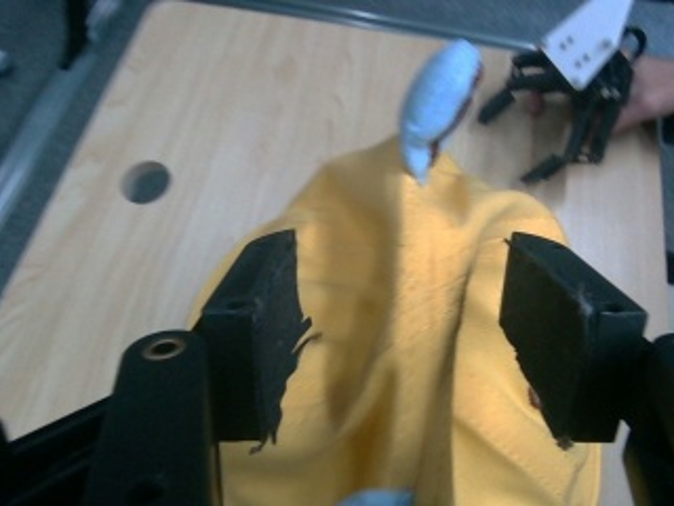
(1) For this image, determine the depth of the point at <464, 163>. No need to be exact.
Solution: The depth is 47 centimetres.
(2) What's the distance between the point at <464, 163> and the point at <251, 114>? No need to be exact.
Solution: Straight line: 24 centimetres.
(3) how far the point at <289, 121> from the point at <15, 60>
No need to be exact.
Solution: About 136 centimetres apart.
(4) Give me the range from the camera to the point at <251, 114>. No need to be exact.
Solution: The depth is 51 centimetres.
